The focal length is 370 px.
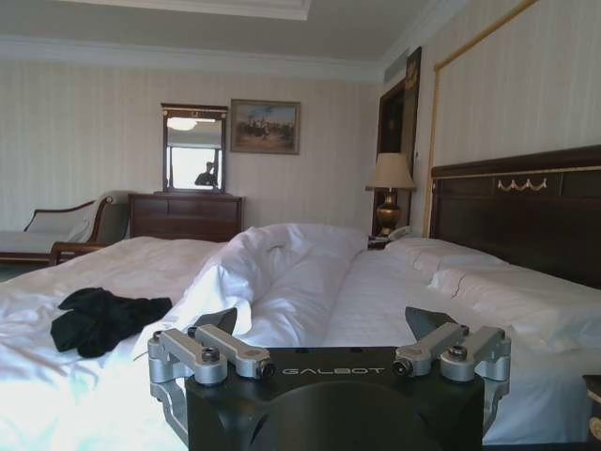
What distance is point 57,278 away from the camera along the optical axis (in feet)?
4.403

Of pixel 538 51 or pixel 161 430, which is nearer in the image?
pixel 161 430

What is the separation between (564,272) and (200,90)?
153.77 inches

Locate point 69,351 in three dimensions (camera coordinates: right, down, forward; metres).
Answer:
(-0.538, 0.281, 0.853)

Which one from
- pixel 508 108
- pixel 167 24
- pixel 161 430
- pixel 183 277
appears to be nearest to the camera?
pixel 161 430

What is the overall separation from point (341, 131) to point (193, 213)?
195.5cm

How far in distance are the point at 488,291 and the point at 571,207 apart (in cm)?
57.0

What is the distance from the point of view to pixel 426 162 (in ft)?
9.808

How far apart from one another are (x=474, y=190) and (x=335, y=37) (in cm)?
231.3

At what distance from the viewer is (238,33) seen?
361.6 centimetres

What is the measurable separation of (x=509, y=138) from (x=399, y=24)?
6.391 ft

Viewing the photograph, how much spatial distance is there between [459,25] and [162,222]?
124.16 inches

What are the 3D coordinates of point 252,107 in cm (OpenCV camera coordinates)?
(-57.1, -141.6, 425.9)

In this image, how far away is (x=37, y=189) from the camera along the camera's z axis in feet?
13.649

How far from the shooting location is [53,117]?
4.092 meters

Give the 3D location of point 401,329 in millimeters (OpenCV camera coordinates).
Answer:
(305, 302, 1131)

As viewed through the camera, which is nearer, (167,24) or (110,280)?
(110,280)

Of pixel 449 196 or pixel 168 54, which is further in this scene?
pixel 168 54

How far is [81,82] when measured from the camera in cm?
407.6

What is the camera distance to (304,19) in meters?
3.276

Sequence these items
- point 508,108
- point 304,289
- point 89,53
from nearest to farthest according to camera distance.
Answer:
1. point 304,289
2. point 508,108
3. point 89,53

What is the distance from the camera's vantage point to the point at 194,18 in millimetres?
3324

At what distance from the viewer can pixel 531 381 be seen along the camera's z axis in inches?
35.37
